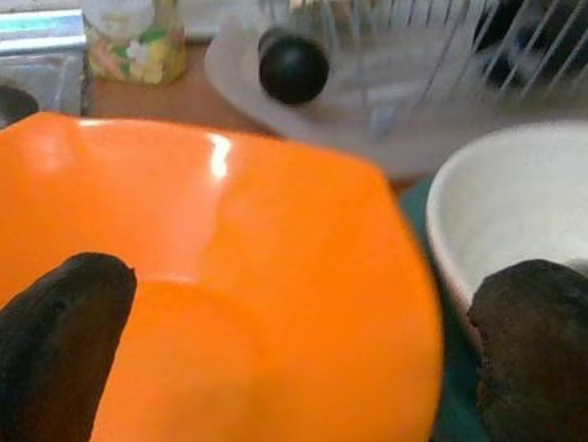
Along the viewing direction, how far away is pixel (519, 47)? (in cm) About 38.5 cm from the camera.
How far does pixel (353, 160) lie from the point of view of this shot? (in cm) Maybe 21.9 cm.
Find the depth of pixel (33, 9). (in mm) 501 mm from the camera.
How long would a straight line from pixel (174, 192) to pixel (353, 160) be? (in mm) About 80 mm, straight-line.
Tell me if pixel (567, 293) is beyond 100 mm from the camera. no
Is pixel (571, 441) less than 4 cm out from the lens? no
